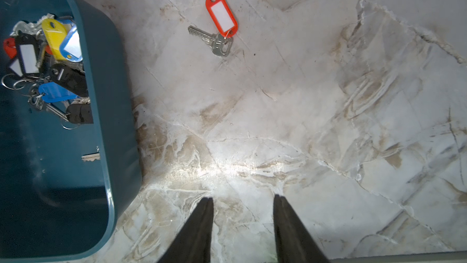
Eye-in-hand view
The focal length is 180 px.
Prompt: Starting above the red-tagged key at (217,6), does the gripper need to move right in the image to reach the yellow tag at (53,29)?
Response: No.

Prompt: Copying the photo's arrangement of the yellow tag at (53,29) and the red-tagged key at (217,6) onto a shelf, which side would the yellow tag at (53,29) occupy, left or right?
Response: Left.

